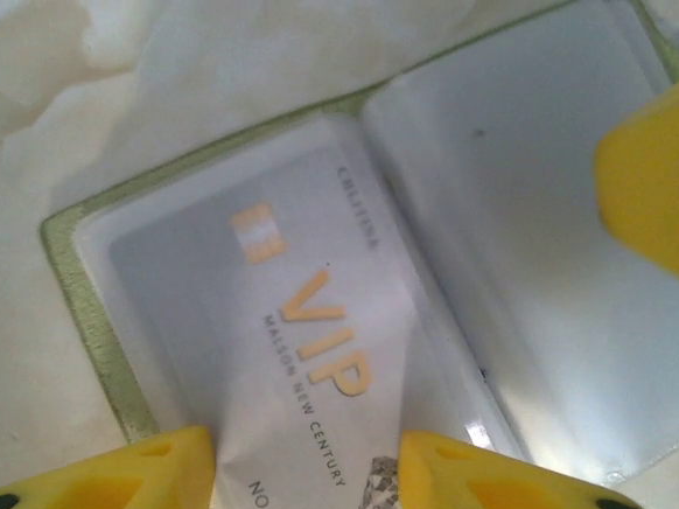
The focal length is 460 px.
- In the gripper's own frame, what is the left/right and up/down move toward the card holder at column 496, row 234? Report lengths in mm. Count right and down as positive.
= (41, -38)
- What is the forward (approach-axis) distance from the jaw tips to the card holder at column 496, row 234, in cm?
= 2.4
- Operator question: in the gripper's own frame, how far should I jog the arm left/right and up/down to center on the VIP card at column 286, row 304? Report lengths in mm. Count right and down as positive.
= (-4, -26)
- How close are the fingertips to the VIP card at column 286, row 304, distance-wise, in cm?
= 3.0
